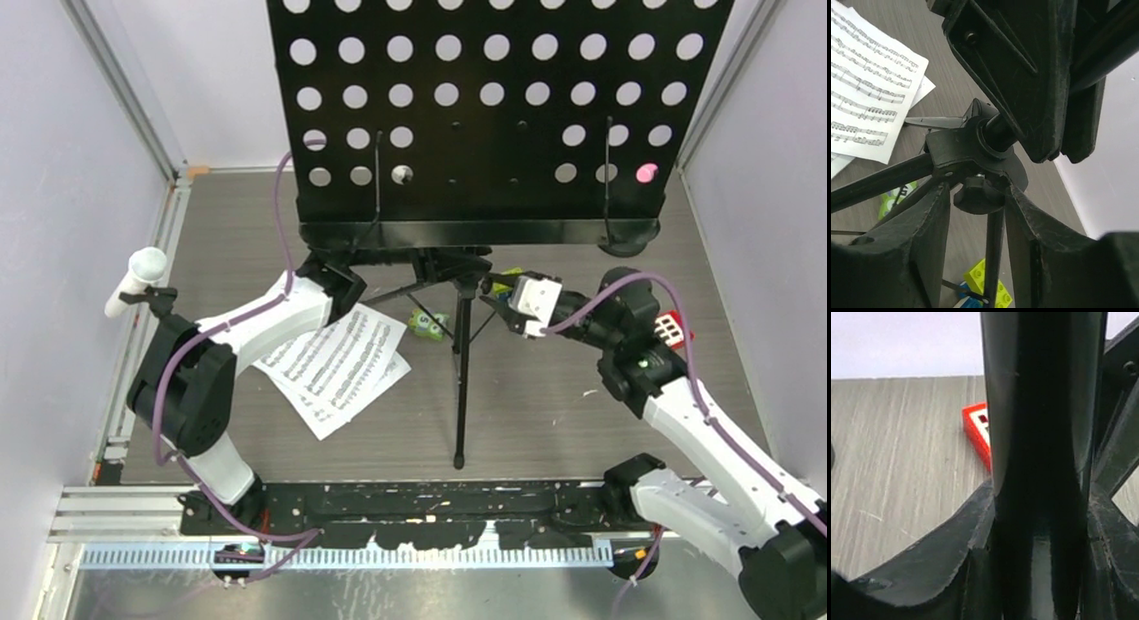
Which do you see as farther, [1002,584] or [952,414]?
[952,414]

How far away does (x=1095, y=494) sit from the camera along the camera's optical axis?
0.411 feet

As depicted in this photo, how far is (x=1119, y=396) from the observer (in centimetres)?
18.8

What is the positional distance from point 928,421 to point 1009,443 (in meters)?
0.55

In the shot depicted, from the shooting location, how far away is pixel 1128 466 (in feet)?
0.54

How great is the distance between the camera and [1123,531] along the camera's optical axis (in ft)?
0.32

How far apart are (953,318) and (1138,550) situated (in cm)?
62.7

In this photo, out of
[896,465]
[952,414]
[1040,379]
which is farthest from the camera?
[952,414]

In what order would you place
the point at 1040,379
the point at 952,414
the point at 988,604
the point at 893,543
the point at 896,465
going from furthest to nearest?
the point at 952,414
the point at 896,465
the point at 893,543
the point at 988,604
the point at 1040,379

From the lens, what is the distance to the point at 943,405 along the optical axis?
663 millimetres

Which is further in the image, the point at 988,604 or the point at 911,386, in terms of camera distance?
the point at 911,386

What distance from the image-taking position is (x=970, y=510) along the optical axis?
0.12 metres

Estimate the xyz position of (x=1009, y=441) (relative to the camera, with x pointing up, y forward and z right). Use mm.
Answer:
(4, 95, 5)

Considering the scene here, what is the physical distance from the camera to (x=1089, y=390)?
0.09 meters

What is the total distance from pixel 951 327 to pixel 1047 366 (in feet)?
2.06

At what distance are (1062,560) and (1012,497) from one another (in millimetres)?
20

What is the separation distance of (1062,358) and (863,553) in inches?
18.04

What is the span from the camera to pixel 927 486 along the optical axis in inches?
22.31

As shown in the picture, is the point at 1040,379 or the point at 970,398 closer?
the point at 1040,379

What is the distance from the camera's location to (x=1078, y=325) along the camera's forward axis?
7.8cm

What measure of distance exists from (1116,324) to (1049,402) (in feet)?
2.09

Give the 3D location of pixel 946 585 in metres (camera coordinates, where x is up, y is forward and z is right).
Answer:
(-0.017, 0.075, -0.005)

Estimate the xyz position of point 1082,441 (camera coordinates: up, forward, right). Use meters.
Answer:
(0.005, 0.094, 0.018)
